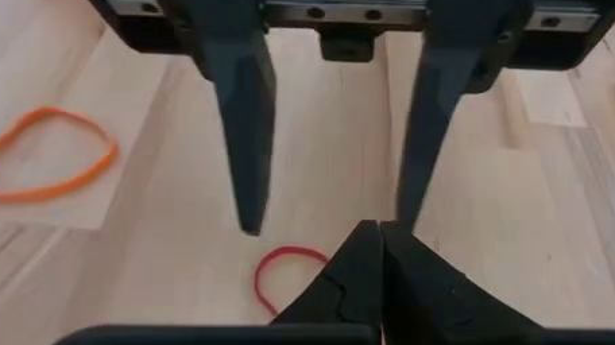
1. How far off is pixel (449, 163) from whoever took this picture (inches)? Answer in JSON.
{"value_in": 10}
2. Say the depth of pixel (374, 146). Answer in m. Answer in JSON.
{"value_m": 0.25}
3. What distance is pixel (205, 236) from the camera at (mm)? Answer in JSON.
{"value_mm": 210}
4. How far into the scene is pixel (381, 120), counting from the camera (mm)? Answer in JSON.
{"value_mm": 262}
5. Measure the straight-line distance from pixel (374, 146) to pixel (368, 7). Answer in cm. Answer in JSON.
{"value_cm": 11}
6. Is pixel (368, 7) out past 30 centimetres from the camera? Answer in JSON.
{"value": false}
